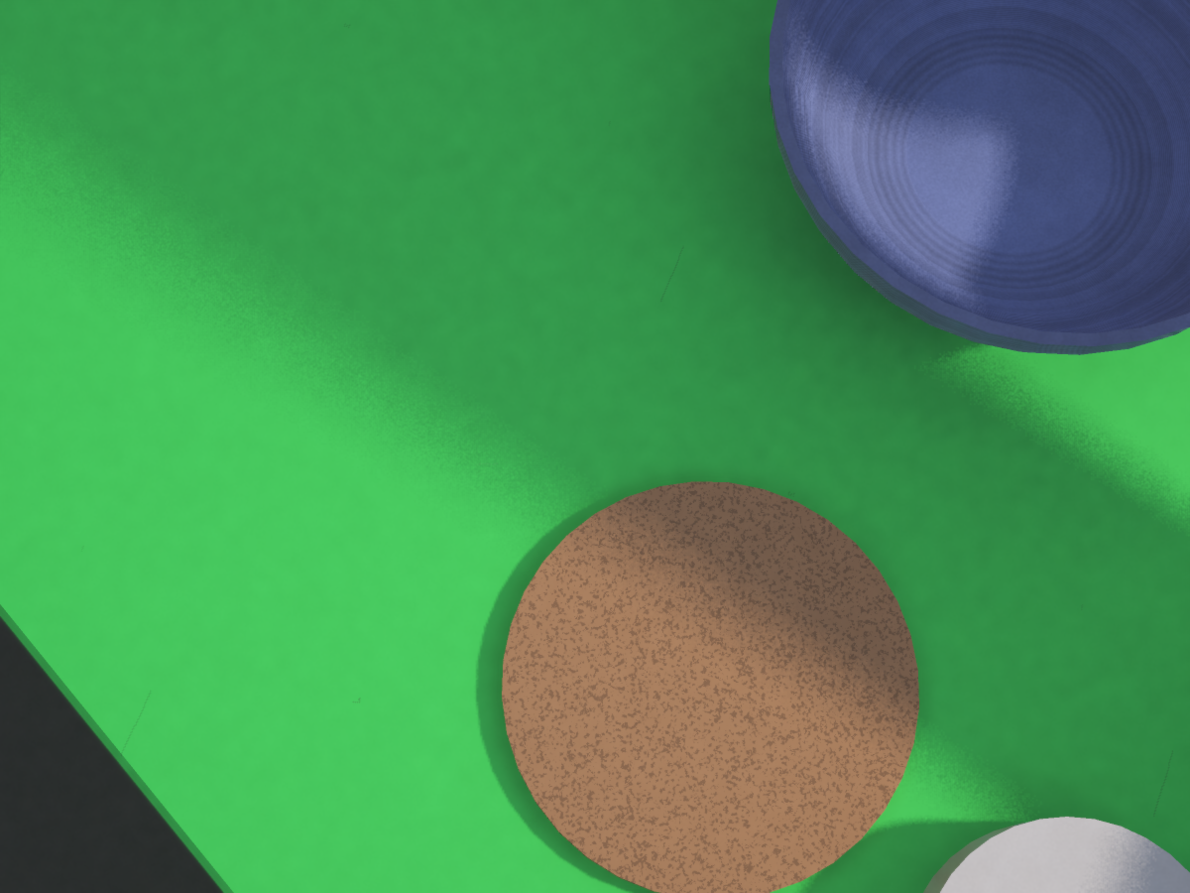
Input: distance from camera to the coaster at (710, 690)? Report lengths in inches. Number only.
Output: 15.6
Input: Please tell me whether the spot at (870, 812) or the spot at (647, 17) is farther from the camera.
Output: spot at (647, 17)
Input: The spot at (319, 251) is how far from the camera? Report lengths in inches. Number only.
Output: 16.9
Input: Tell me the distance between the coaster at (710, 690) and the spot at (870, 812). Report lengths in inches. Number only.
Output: 1.8
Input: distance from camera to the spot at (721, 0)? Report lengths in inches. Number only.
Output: 17.7
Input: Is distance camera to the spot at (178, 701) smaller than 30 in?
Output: Yep.
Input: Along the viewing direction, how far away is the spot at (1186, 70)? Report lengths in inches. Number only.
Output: 17.0
